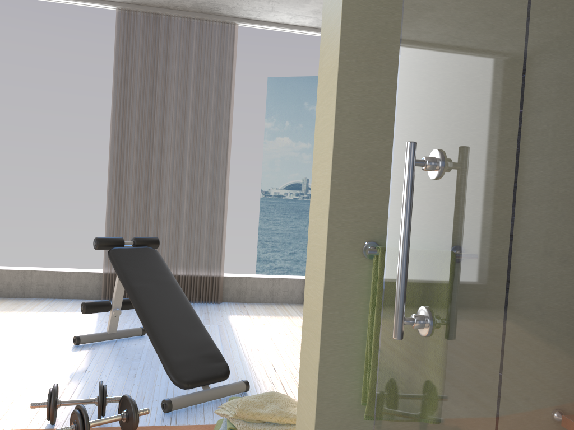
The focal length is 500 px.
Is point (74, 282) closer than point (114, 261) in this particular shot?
No

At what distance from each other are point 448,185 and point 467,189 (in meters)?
0.05

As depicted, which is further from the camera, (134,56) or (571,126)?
(134,56)

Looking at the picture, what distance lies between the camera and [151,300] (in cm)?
289

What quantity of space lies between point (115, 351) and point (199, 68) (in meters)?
2.76

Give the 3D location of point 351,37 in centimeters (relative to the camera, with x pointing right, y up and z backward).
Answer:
(16, 43, -122)

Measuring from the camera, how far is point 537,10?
0.55 meters

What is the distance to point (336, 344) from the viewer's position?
4.08ft

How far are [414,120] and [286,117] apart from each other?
3534 cm

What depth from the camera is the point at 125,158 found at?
4664 mm

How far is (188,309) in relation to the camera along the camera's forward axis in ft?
9.72

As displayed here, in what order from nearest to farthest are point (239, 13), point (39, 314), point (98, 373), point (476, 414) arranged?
1. point (476, 414)
2. point (98, 373)
3. point (39, 314)
4. point (239, 13)

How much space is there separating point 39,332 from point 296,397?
6.69 ft

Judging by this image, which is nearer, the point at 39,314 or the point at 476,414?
the point at 476,414

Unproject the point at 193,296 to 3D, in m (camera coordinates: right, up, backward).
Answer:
(-0.91, -0.79, -4.82)

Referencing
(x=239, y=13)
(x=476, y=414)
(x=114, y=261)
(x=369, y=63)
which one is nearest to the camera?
(x=476, y=414)

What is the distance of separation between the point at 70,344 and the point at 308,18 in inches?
135

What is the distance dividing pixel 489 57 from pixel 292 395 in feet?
7.88

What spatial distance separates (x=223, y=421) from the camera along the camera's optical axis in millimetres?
2178

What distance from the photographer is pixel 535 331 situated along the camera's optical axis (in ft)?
1.72

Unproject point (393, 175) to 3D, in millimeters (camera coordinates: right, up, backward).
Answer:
(195, 73, -913)

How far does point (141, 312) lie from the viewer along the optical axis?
2.78m

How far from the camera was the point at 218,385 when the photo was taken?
2787 millimetres
